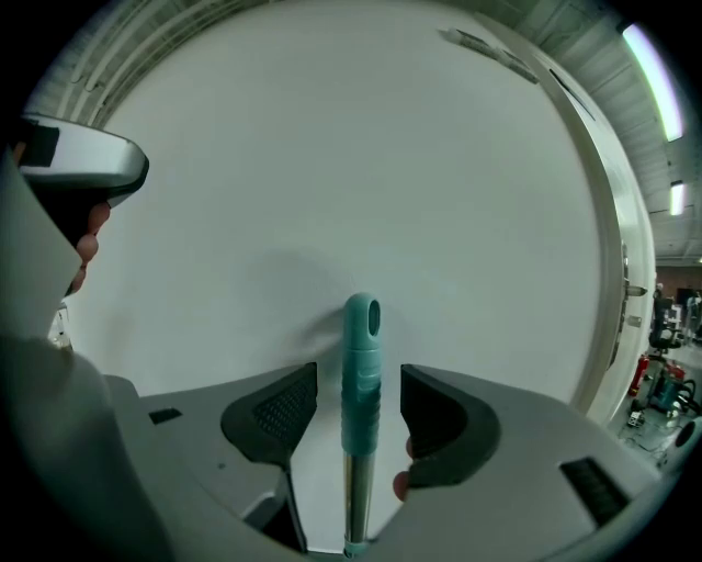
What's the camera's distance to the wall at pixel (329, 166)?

4.4 inches

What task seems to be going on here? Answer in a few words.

Gripping a long-handled tool

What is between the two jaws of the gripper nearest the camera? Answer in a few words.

A teal handle with a metal shaft

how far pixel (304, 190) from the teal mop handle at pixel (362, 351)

4.5 inches

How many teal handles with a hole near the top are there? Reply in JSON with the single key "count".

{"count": 1}

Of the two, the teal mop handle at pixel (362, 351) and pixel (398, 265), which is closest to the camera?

the teal mop handle at pixel (362, 351)

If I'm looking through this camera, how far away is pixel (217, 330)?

4.2 inches

